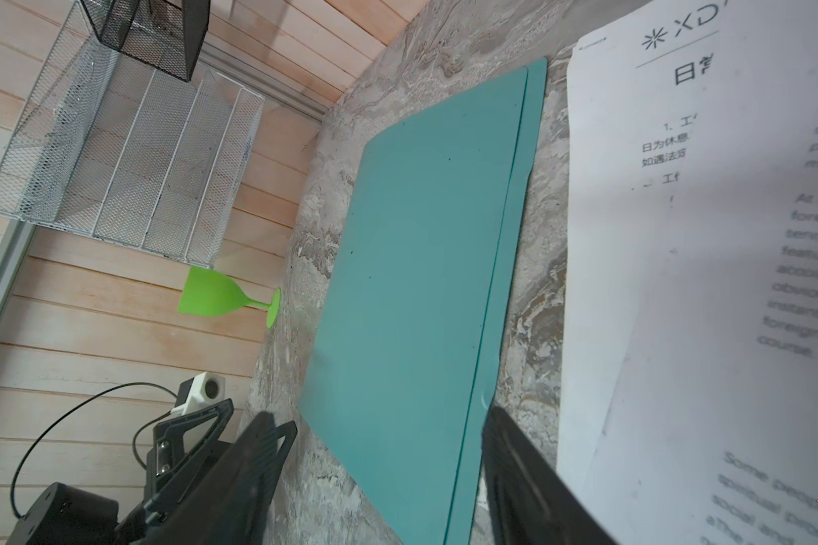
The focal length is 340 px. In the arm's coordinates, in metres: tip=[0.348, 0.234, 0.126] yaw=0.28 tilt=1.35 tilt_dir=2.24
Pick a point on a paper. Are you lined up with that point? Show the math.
Paper: pixel (737, 455)
Where the gripper would land, going straight down: (595, 455)
Error right in the picture ~ 0.044 m
Error up in the picture ~ -0.004 m
Picture right, in the arm's axes = (cos(yaw), sin(yaw)) = (cos(0.28), sin(0.28)) = (0.961, 0.276)
Picture up, in the arm's axes = (-sin(yaw), cos(yaw)) = (-0.276, 0.961)
Move = error right * picture right + error up * picture up = 0.044 * (0.961, 0.276) + (-0.004) * (-0.276, 0.961) = (0.043, 0.008) m
Target = tip + move = (0.348, 0.234) + (0.043, 0.008) = (0.391, 0.242) m
Length of the move = sqrt(0.043**2 + 0.008**2) = 0.044 m
Lined up (within 0.02 m)? 0.044 >= 0.02, so no
